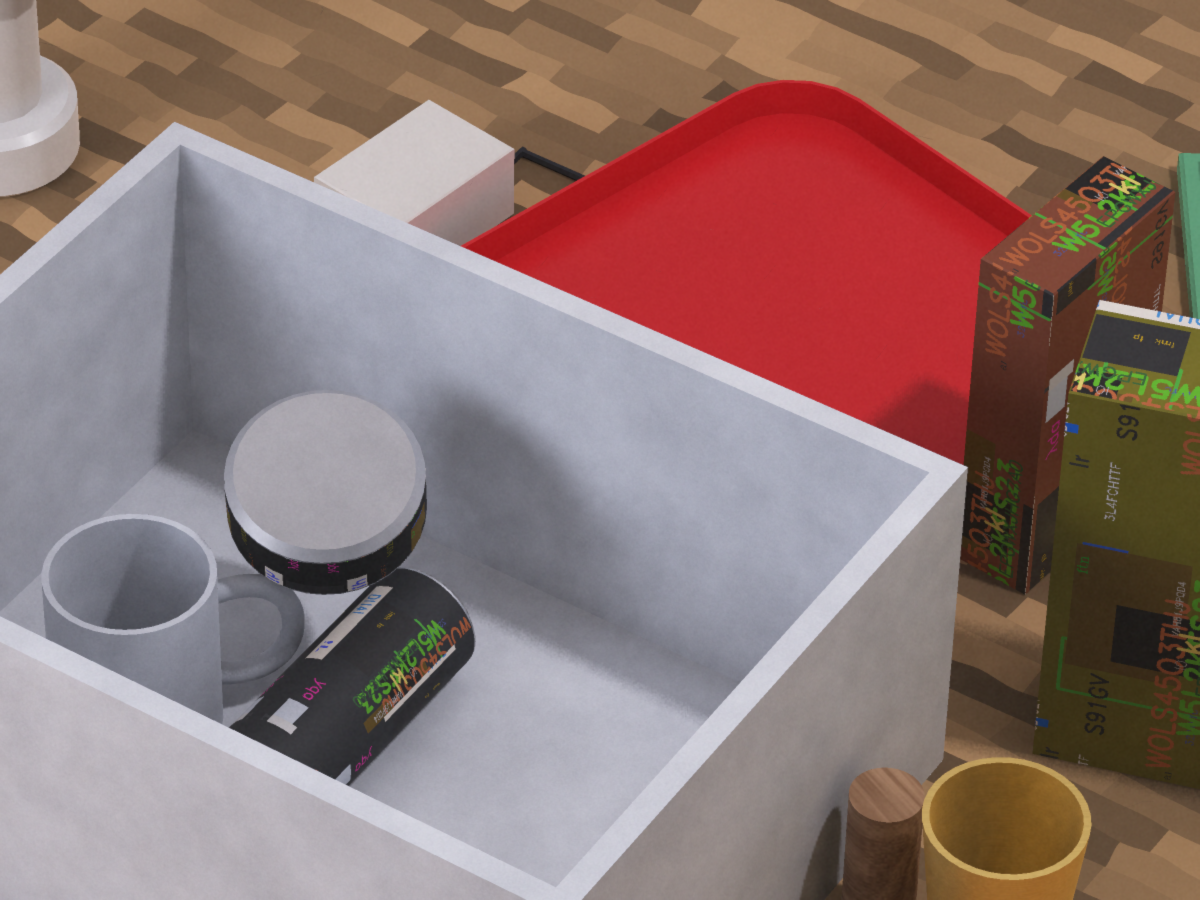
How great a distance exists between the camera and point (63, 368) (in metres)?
2.335

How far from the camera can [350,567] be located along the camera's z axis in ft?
7.416

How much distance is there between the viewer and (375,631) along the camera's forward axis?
228.8 cm

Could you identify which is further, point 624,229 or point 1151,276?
point 624,229

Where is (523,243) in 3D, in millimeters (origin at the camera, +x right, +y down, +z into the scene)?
(-36, -98, 2559)

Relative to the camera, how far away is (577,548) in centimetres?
235.4

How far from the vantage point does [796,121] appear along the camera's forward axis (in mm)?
2632

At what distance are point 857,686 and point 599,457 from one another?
0.606 ft

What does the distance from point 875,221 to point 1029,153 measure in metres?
0.096

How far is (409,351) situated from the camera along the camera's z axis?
92.15 inches

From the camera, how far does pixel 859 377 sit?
249.3cm

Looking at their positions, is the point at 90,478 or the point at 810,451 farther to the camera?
the point at 90,478

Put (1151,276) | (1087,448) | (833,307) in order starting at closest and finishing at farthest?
(1087,448)
(1151,276)
(833,307)

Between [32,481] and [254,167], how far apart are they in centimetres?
16.8

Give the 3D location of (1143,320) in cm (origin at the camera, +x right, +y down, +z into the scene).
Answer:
(22.2, -5.3, 221.1)

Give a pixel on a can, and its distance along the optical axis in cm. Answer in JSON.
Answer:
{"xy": [325, 492], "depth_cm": 226.7}

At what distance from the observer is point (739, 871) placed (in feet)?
7.068

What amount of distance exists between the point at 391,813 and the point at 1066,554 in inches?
13.48

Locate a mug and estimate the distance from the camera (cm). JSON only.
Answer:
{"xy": [157, 608], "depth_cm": 232.4}
